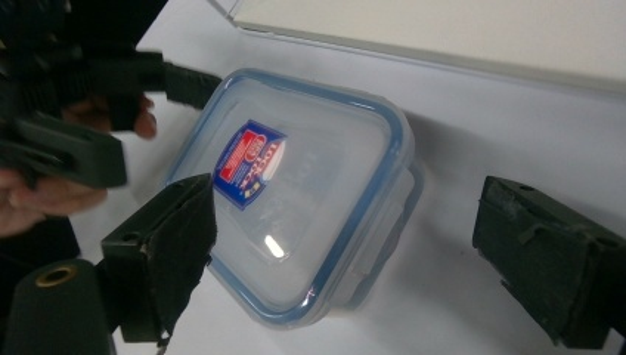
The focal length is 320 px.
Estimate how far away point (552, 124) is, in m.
0.130
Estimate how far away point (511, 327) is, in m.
0.113
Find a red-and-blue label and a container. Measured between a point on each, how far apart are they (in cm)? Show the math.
Red-and-blue label: pixel (251, 157), depth: about 14.2 cm
Container: pixel (303, 144), depth: about 13.0 cm
Gap across the image: about 2.4 cm
Depth gap = 14.2 - 13.0 = 1.2 cm
Distance = sqrt(gap across the image^2 + depth gap^2) = sqrt(2.4^2 + 1.2^2) = 2.7 cm
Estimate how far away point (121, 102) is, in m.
0.209
